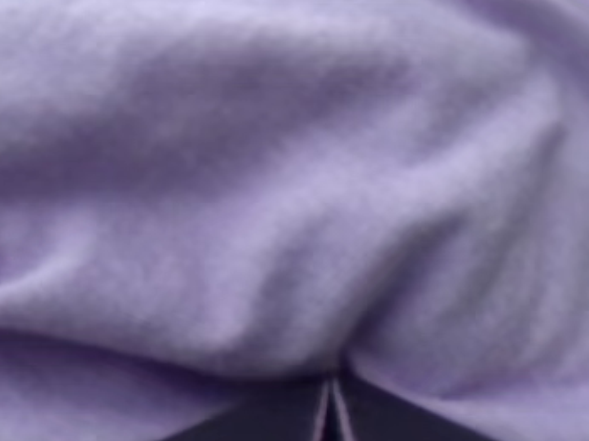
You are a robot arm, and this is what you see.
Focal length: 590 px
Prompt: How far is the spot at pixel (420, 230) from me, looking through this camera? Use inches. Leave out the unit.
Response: 3.9

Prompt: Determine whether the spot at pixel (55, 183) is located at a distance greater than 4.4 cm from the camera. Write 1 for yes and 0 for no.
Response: 1

